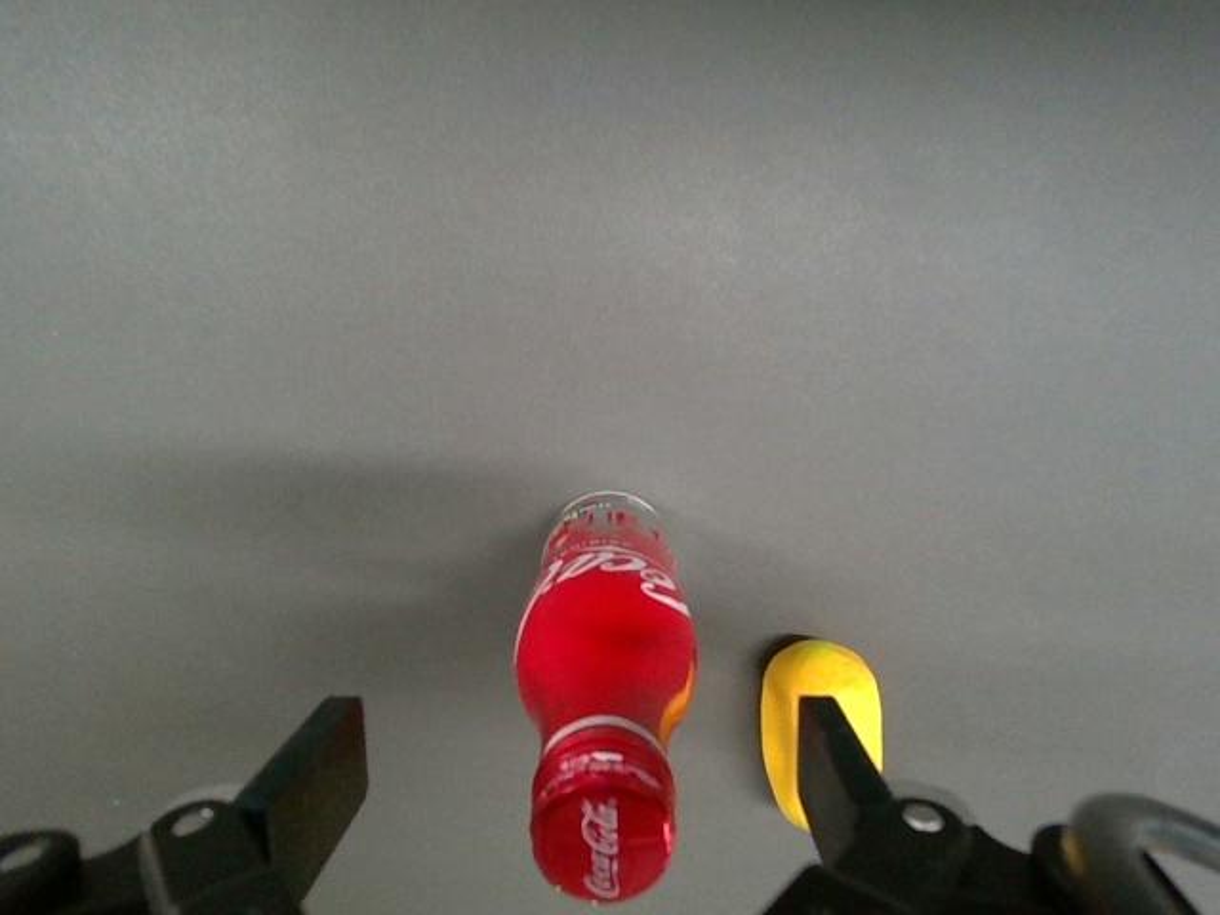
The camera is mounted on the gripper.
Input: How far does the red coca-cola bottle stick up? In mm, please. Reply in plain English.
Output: It's 183 millimetres tall.
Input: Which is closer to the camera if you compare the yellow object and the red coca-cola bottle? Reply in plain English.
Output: Going with the red coca-cola bottle.
